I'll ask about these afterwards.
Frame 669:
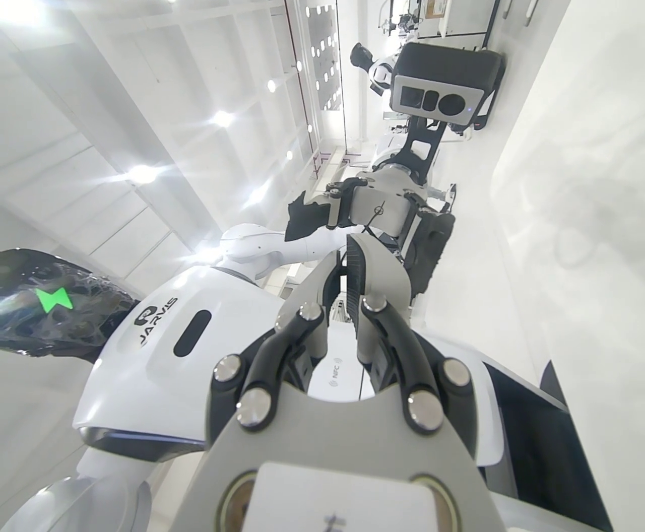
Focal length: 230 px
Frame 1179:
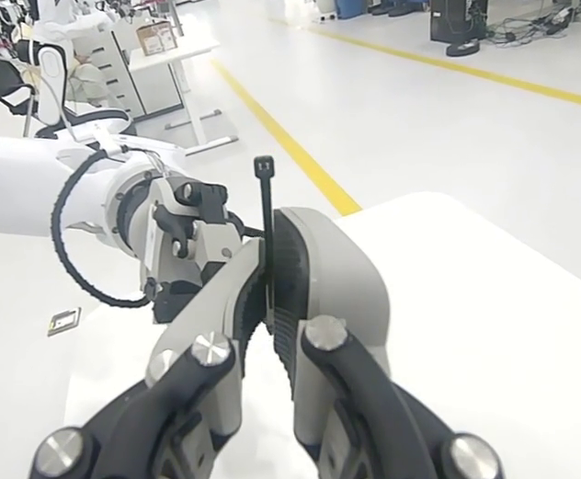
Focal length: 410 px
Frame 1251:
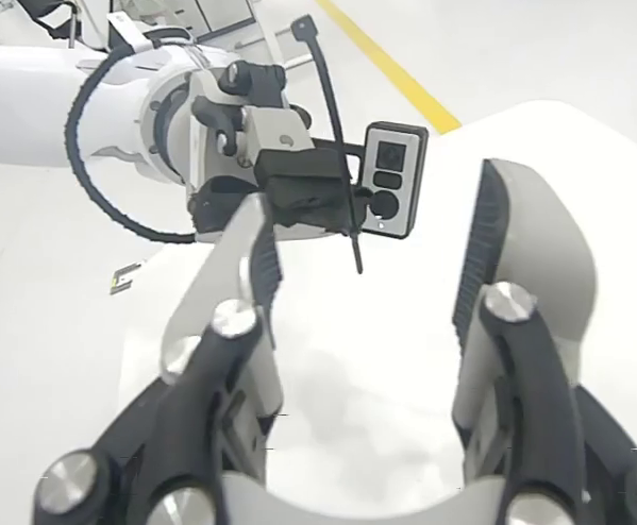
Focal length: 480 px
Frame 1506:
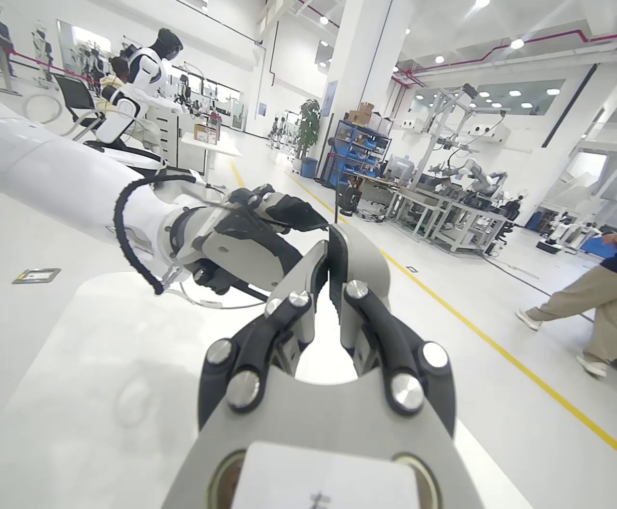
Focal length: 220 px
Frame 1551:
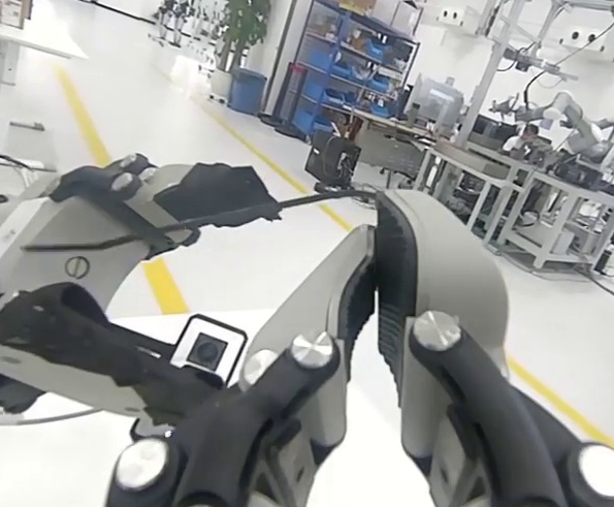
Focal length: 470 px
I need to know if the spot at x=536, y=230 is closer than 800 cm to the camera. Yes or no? yes
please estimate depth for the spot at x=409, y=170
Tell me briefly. 457.5 cm or so.
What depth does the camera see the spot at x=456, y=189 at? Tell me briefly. 438.1 cm or so.
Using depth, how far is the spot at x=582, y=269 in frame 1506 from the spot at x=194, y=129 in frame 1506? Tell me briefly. Roughly 773.6 cm in a straight line.
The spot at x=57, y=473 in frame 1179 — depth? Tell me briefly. Approximately 6.4 cm.
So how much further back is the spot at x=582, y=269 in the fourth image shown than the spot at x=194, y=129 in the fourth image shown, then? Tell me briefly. 223.5 cm farther.
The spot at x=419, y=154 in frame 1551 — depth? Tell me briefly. 447.3 cm or so.
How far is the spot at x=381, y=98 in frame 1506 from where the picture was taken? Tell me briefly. Depth: 481.6 cm.
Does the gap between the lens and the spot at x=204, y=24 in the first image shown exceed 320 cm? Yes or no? yes
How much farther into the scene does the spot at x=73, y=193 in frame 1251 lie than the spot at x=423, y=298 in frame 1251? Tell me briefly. 203.1 cm.
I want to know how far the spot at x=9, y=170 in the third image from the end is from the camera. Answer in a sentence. That's 289.2 cm.
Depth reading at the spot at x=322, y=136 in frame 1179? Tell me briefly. 263.9 cm or so.
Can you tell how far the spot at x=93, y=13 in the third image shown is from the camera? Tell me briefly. Around 257.7 cm.
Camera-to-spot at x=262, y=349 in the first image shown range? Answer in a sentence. The depth is 7.3 cm.
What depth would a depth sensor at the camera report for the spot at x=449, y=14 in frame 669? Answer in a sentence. The depth is 188.4 cm.
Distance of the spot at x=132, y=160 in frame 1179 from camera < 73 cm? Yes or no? yes
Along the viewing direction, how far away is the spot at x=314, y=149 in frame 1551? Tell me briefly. 417.8 cm or so.
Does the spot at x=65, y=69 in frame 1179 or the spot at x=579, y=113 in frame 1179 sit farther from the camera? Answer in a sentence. The spot at x=65, y=69 in frame 1179 is further away.
